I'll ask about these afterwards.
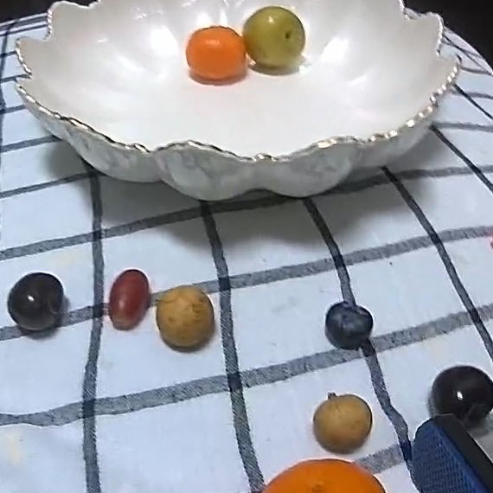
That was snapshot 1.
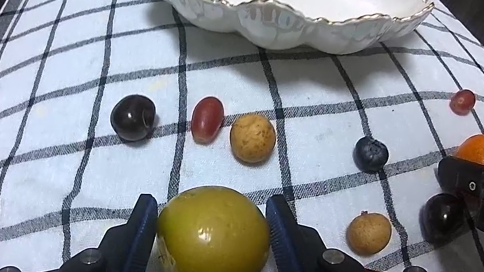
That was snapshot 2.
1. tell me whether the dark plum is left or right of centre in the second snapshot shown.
Left
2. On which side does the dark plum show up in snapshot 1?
Right
